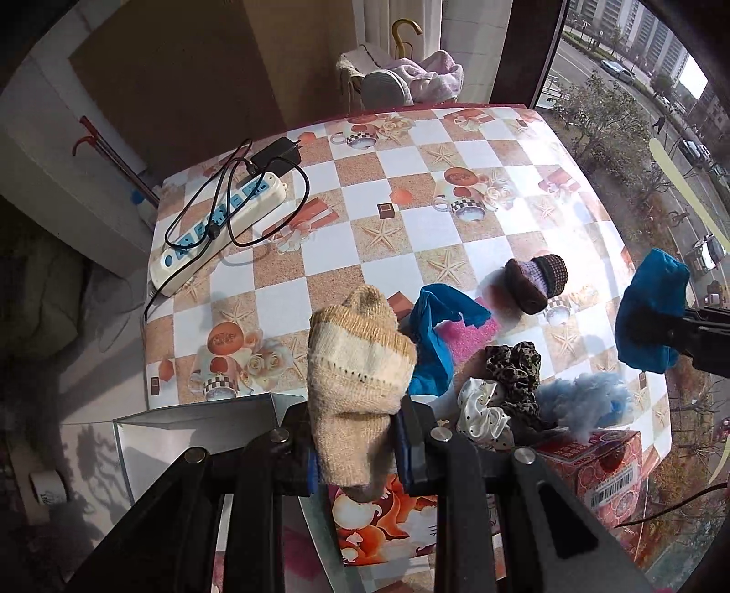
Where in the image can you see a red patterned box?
(593, 470)

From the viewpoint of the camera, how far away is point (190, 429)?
28.0cm

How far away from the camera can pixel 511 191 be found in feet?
1.141

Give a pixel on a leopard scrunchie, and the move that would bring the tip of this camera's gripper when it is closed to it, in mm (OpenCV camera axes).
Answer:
[513,370], offset (149, 21, 103)

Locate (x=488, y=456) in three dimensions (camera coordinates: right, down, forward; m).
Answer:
(0.040, 0.044, 0.071)

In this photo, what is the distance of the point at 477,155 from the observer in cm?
37.1

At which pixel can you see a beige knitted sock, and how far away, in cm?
(358, 374), 8.3 cm

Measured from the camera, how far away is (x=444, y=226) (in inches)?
13.25

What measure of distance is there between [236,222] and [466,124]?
41.8 centimetres

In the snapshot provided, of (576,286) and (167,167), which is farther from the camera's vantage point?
(167,167)

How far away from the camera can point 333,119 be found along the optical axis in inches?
16.21

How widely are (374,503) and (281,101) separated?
0.894 meters

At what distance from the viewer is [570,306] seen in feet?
0.961

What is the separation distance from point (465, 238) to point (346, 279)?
0.523ft

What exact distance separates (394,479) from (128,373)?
4.038ft

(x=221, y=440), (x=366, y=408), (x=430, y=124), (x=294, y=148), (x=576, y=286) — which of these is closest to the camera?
(x=366, y=408)

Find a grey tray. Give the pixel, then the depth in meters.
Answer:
(192,434), 0.278 meters

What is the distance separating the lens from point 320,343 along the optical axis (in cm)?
8.5

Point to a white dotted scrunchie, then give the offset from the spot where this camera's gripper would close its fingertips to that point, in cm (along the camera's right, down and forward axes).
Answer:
(482,411), offset (10.6, 5.0, 8.1)

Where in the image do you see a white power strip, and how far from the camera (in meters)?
[245, 216], 0.335 meters

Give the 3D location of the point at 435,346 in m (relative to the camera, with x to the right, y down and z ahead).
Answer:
(0.068, 0.032, 0.241)

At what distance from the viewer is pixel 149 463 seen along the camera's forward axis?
222mm

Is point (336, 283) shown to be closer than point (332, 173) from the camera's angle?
Yes
